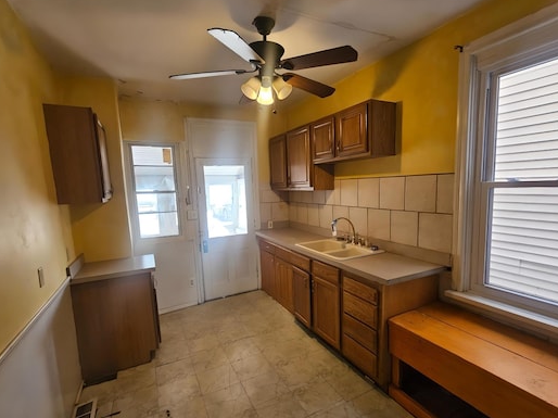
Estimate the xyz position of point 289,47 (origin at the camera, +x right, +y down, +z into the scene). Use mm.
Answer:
(86, -1222, 2284)

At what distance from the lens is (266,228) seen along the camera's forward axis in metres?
4.10

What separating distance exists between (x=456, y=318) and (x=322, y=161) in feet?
5.94

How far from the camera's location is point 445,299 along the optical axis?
2071mm

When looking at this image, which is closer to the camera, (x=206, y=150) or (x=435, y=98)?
(x=435, y=98)

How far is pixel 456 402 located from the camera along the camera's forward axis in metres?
1.83

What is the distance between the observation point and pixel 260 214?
13.2 ft

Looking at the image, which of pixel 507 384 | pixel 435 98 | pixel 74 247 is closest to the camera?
pixel 507 384

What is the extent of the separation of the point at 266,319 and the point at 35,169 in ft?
7.94

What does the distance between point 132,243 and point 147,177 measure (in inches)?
30.4

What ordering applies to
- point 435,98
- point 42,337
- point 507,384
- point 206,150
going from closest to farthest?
point 507,384
point 42,337
point 435,98
point 206,150

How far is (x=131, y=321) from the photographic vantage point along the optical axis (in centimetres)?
245

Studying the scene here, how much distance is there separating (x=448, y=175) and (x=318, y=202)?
1.68m

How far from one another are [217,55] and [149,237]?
2.12 meters

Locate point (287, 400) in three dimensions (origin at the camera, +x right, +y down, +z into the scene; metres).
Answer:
(0.06, 1.36, 1.97)

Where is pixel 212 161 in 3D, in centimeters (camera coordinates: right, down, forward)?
(-82, -58, 370)

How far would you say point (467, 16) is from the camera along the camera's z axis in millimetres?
1881

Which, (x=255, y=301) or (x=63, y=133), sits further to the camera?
(x=255, y=301)

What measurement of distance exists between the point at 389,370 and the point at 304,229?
2.14m

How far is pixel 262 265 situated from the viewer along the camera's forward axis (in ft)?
13.1

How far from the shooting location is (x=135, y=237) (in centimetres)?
334

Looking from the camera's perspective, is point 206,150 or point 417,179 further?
point 206,150

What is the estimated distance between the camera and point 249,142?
12.9 feet
